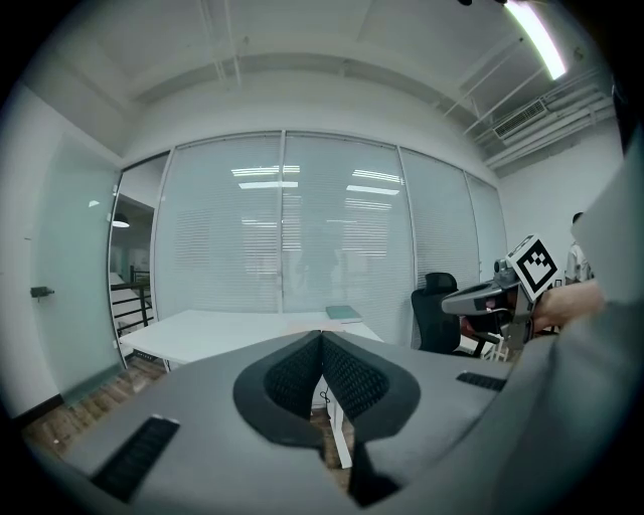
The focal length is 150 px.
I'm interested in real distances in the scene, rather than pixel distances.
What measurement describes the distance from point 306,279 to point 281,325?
1.214ft

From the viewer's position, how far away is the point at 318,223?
3.572 feet

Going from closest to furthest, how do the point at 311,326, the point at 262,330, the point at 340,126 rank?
the point at 311,326 < the point at 262,330 < the point at 340,126

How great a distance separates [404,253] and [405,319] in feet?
1.826

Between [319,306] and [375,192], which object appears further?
[375,192]

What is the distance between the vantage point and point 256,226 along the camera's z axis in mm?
1022

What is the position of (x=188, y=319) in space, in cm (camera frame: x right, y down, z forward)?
(-82.7, 38.5, 72.1)

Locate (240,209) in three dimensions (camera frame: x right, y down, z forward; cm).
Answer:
(-59.8, -35.1, 101.2)

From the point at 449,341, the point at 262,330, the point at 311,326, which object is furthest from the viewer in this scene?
the point at 449,341

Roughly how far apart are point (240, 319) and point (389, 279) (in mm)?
1100

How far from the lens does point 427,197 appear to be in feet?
4.086

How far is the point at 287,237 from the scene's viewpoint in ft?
3.450

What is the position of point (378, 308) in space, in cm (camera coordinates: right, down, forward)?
(44.2, 40.0, 111.4)

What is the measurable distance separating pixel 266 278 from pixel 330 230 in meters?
0.569

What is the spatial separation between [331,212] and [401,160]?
93.5cm

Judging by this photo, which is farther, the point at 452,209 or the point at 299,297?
the point at 452,209

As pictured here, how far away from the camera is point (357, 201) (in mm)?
1142

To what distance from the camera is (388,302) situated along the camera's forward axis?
3.703 ft

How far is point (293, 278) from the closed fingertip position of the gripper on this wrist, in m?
0.958

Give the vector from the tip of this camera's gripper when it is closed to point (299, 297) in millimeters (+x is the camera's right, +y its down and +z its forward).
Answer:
(-169, 227, 926)

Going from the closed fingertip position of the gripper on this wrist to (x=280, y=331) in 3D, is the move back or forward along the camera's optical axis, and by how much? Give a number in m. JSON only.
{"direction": "forward", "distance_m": 0.592}

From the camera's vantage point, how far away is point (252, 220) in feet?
3.346

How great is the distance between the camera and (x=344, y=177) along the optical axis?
1.143 m

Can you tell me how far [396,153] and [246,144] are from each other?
140.9 cm

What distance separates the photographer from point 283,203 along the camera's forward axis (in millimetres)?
1062

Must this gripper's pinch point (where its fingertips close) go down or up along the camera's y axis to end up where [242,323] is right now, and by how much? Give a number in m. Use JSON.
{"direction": "down", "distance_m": 0.326}
